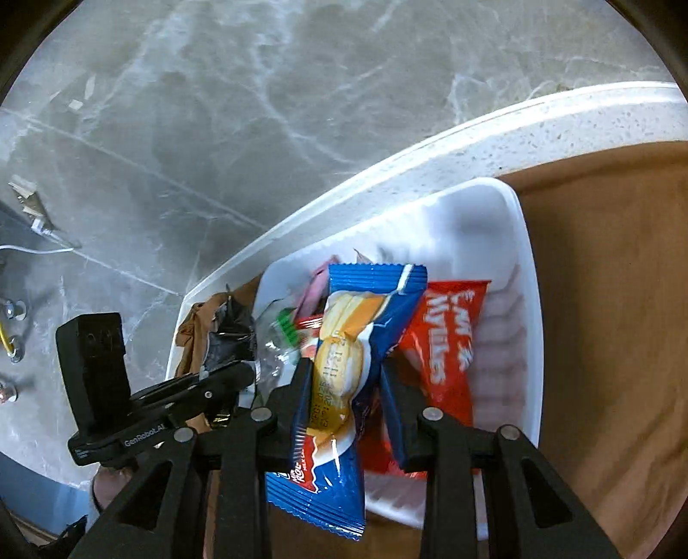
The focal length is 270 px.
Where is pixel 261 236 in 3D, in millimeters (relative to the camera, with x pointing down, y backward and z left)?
(-64, -271, 88)

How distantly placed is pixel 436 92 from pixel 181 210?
257 millimetres

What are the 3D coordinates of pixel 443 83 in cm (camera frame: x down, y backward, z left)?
(-10.9, -9.6, -5.1)

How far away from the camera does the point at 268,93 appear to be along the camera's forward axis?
115 millimetres

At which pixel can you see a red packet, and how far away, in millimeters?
[447, 340], 121 millimeters

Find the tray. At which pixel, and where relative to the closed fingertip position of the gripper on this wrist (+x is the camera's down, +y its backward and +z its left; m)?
[516, 241], offset (-0.064, 0.018, -0.085)

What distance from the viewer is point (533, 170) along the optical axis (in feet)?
0.375

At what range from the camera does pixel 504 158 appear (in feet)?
0.383

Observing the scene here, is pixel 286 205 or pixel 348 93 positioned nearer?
pixel 348 93

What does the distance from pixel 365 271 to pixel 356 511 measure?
0.361ft

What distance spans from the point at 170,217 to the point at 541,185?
343mm

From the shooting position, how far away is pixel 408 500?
0.349 feet

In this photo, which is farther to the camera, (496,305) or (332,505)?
(496,305)

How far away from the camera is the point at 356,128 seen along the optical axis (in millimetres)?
136

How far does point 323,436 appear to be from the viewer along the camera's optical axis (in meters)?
0.099

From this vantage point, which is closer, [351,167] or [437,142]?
[437,142]

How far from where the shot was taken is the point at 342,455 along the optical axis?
0.311 ft

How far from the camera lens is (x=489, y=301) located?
13.3 cm

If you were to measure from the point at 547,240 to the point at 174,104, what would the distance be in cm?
24.5
